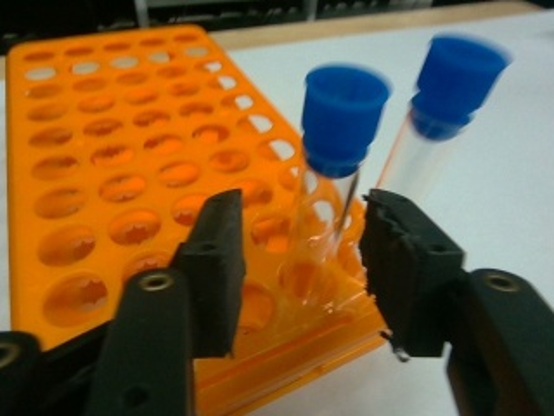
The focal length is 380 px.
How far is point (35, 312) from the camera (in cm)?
11.0
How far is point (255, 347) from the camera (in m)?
0.11
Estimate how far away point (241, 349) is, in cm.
10.7
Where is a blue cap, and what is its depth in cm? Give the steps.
Position in the image: (347, 92)
Edge pixels: (303, 107), (375, 133)
Apparent size = sqrt((375 - 303)^2 + (133 - 107)^2) = 77 px
Actual size: about 1.6 cm
Depth = focal length * actual size / apparent size = 380 * 1.6 / 77 = 7.9 cm
